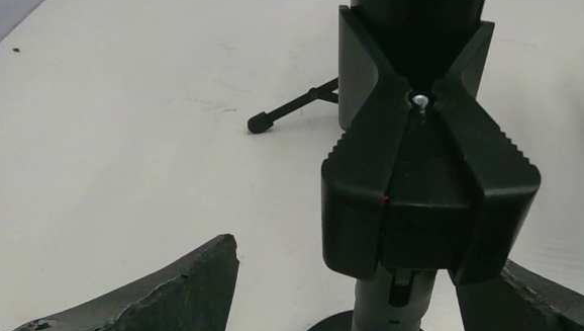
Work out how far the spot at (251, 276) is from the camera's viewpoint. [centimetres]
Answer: 31.6 centimetres.
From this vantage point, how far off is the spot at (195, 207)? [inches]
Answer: 14.3 inches.
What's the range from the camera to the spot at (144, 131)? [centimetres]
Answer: 42.6 centimetres.
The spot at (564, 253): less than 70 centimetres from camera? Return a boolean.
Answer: True
